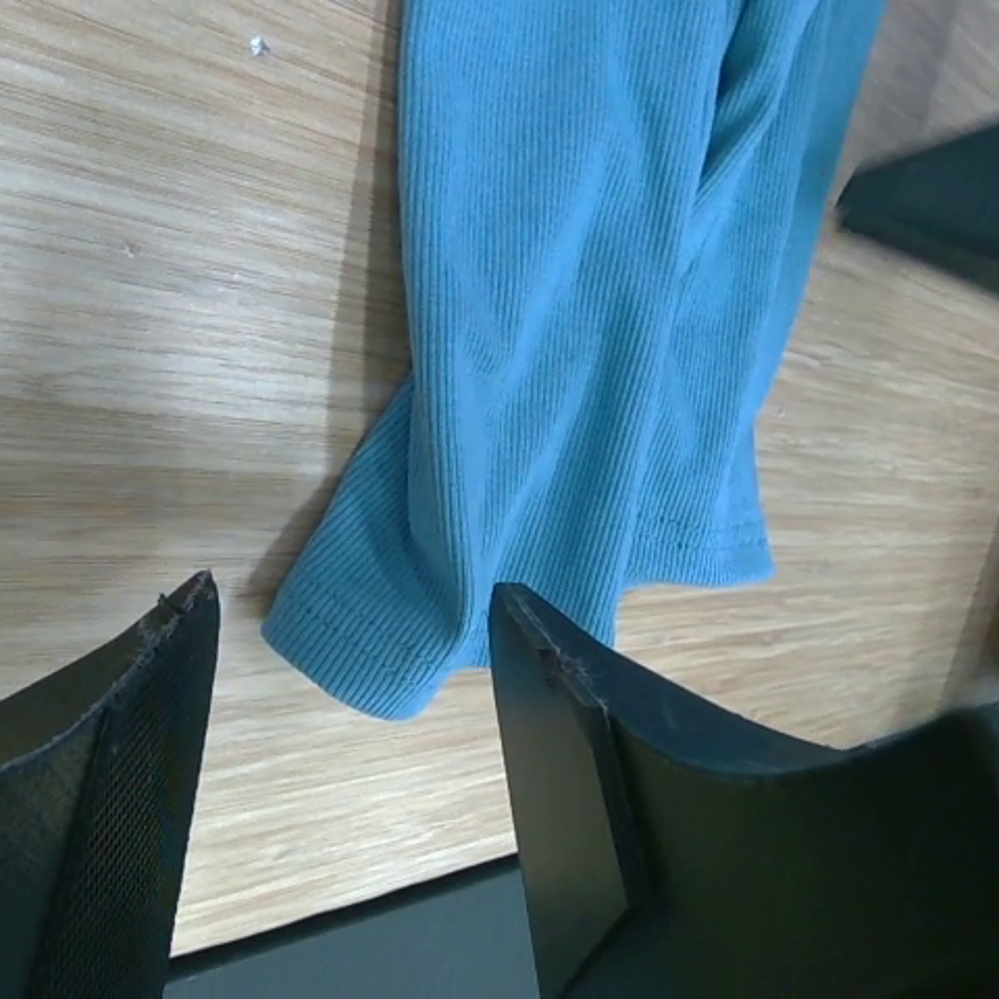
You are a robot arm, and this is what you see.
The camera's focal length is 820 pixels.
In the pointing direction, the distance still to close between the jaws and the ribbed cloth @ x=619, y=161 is 10 cm.
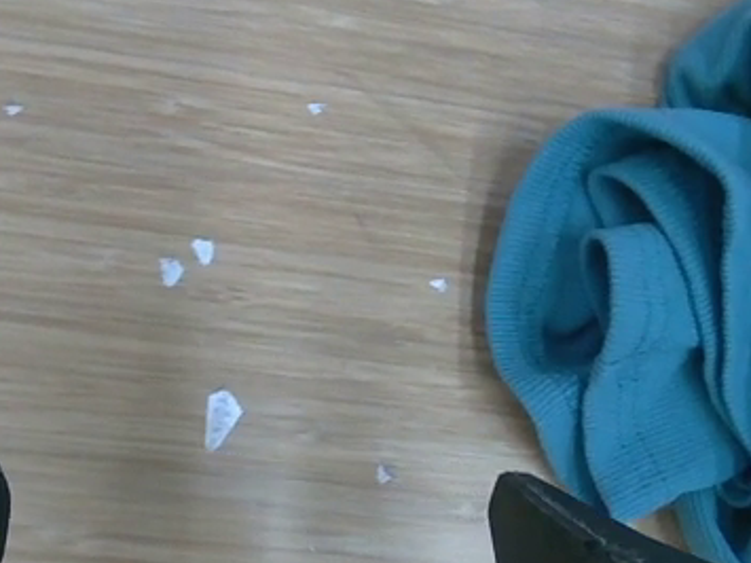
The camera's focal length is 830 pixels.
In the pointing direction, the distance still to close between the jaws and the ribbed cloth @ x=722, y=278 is 7 cm.
